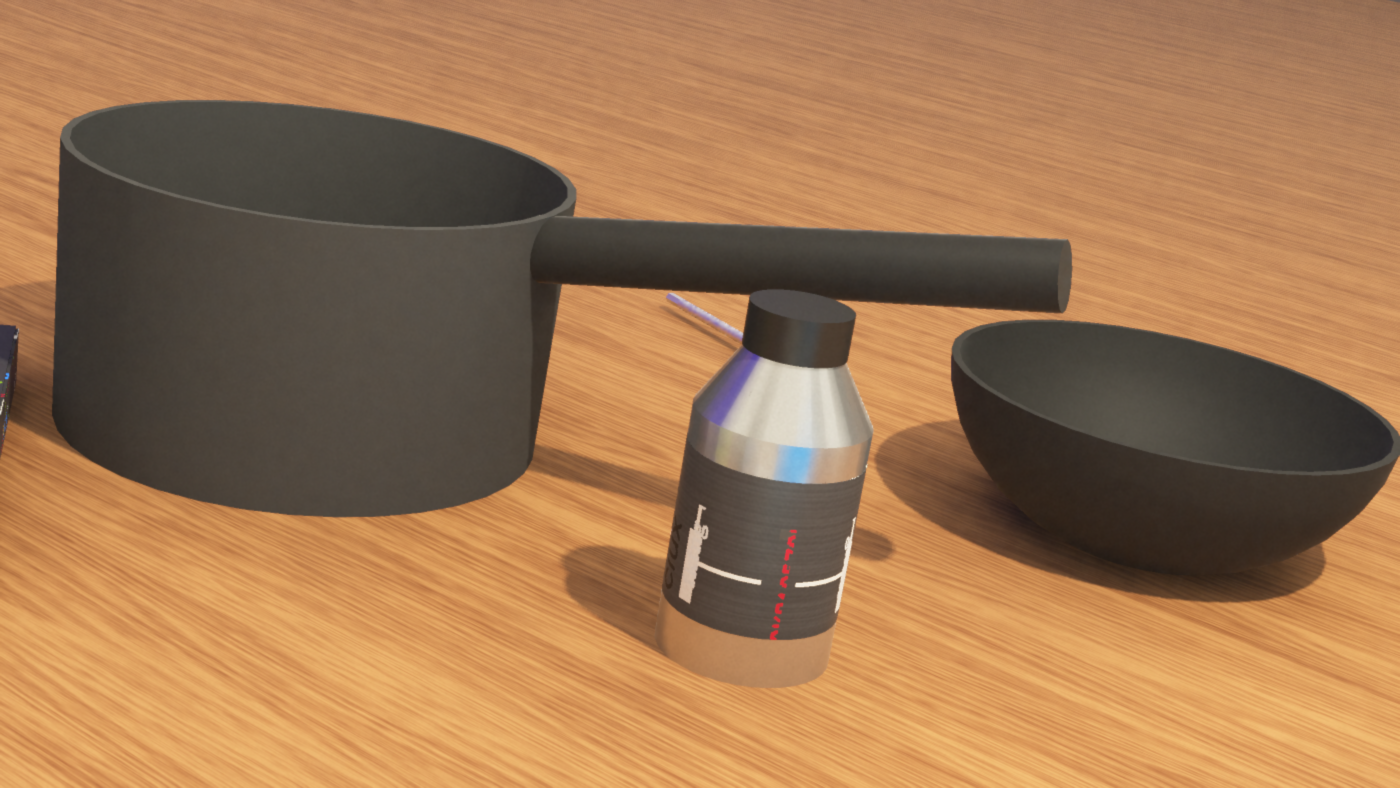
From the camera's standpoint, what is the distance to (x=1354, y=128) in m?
1.843

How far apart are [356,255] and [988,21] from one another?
1687 mm

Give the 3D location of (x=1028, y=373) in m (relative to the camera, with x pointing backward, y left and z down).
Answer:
(-0.773, -0.126, -0.008)

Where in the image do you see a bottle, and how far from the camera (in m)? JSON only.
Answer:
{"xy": [768, 499], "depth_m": 0.545}

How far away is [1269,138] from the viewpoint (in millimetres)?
1702

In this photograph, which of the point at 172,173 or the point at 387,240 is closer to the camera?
the point at 387,240

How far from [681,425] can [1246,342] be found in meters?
0.387

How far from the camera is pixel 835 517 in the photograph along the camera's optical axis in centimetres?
55.4

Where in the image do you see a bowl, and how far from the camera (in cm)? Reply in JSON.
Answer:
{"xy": [1169, 416], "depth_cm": 78.2}

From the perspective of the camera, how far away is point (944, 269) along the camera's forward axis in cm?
59.4

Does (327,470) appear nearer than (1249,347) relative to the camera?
Yes

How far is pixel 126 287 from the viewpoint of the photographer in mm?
614

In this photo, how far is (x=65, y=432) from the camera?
655 mm

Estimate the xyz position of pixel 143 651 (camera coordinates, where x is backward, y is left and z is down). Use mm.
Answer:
(-527, 146, 68)

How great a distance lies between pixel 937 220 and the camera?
3.887 feet

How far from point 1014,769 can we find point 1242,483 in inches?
5.94

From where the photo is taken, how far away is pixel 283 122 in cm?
74.7

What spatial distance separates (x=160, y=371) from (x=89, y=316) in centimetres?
3.4

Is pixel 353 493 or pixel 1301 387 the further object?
pixel 1301 387
